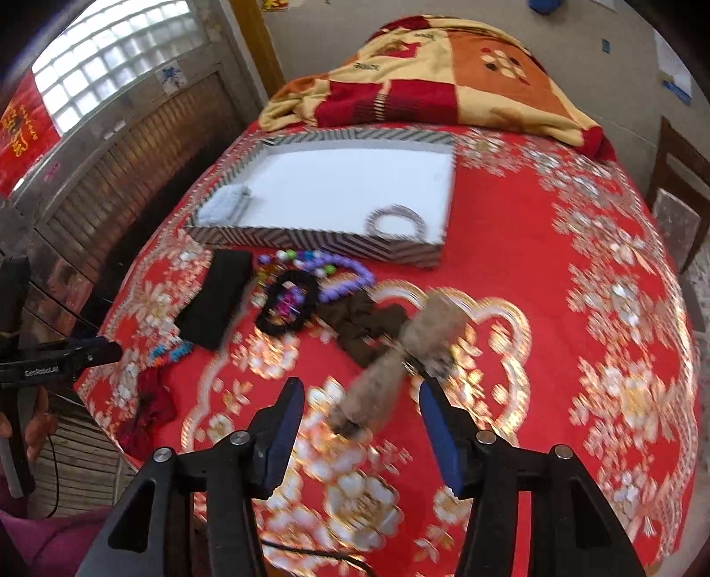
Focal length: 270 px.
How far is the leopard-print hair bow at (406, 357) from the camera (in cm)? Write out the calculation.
Real size ≈ 12.6 cm
Opposite edges: (341, 435), (453, 302)
Size in pixels = √((453 − 341)² + (435 − 302)²) = 174 px
Depth = focal length × real size / size in pixels = 270 × 12.6 / 174 = 19.6 cm
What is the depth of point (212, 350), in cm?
24.7
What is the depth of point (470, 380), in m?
0.192
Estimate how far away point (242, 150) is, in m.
0.480
